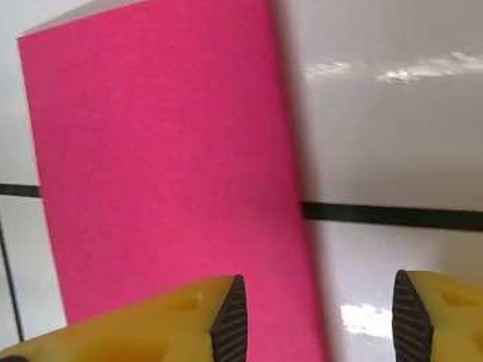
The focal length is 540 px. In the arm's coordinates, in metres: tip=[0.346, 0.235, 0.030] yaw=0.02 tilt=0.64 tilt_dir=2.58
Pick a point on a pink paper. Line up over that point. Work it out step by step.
Pink paper: at (162, 136)
Going straight down, the gripper lands at: (366, 263)
Gap right in the picture ~ -0.050 m
Gap up in the picture ~ 0.022 m
Picture right, in the arm's axes = (cos(yaw), sin(yaw)) = (cos(0.02), sin(0.02)) = (1.000, 0.020)
Picture up, in the arm's axes = (-sin(yaw), cos(yaw)) = (-0.020, 1.000)
Move = gap right * picture right + gap up * picture up = -0.050 * (1.000, 0.020) + 0.022 * (-0.020, 1.000) = (-0.050, 0.021) m
Target = tip + move = (0.346, 0.235) + (-0.050, 0.021) = (0.296, 0.256) m
Length of the move = sqrt((-0.050)**2 + 0.021**2) = 0.054 m
Lined up before the move (within 0.02 m)? 0.054 >= 0.02, so no
